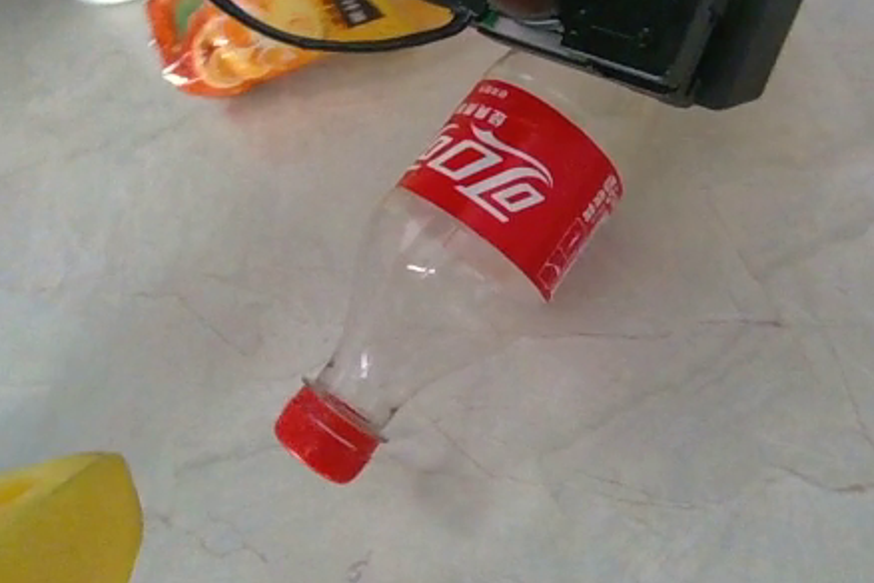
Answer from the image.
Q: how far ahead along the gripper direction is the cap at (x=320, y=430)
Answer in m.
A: 0.105 metres.
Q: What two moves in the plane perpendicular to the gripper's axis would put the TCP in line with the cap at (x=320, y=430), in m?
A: It's 0.058 metres left and 0.089 metres down.
